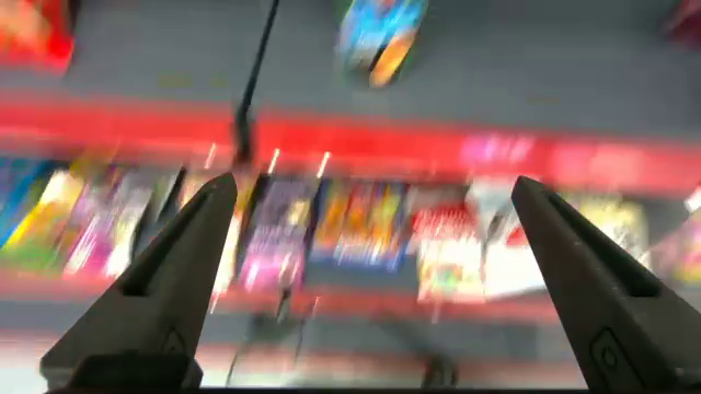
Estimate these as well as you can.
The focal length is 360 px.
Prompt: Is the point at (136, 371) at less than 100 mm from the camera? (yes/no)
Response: yes

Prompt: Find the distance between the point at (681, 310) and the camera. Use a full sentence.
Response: The picture puts the point at (681, 310) at a depth of 76 mm.

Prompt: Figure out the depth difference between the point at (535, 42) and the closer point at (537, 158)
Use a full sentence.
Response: Subtracting the depth of the point at (537, 158) from that of the point at (535, 42) gives 89 mm.

